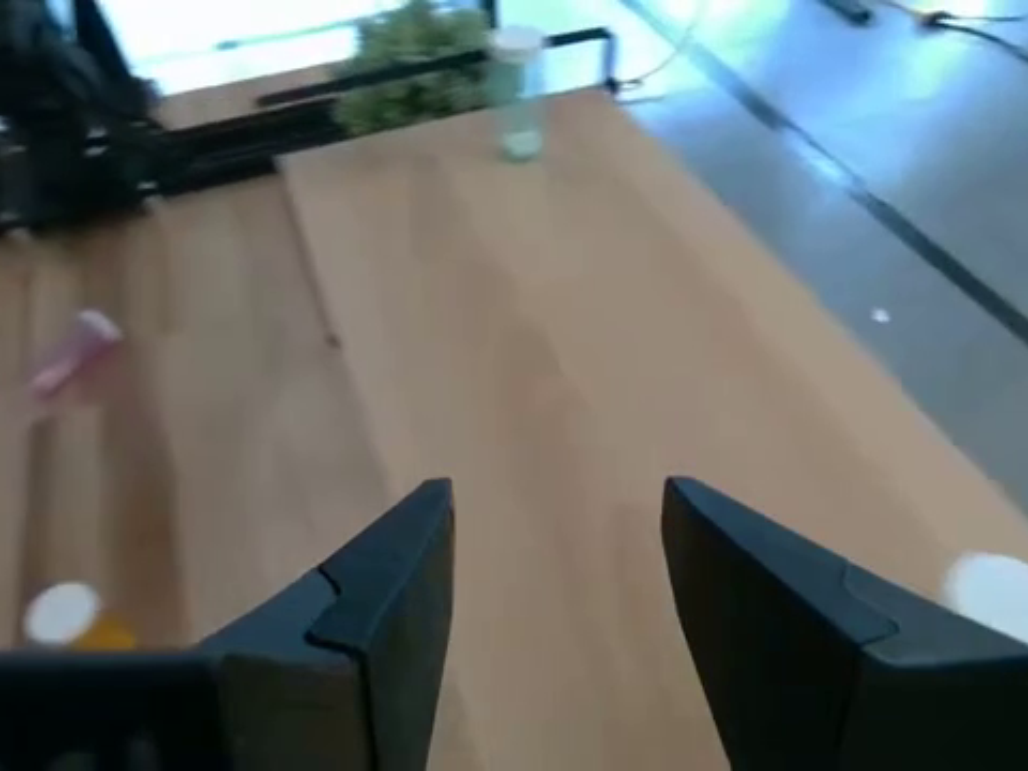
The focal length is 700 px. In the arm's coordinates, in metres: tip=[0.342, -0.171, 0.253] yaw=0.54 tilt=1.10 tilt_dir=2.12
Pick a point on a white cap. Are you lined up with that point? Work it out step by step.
White cap: pixel (1007, 596)
Where the gripper would land if it went straight down: (550, 724)
Gap right in the picture ≈ 0.101 m
Gap up in the picture ≈ 0.009 m
Picture right, in the arm's axes = (cos(yaw), sin(yaw)) = (cos(0.54), sin(0.54)) = (0.858, 0.514)
Picture up, in the arm's axes = (-sin(yaw), cos(yaw)) = (-0.514, 0.858)
Move = gap right × picture right + gap up × picture up = 0.101 × (0.858, 0.514) + 0.009 × (-0.514, 0.858) = (0.082, 0.060) m
New position = tip + move = (0.342, -0.171) + (0.082, 0.060) = (0.424, -0.111) m
Distance to move = √(0.082² + 0.060²) = 0.102 m
Lined up (within 0.02 m)? 0.102 ≥ 0.02, so no
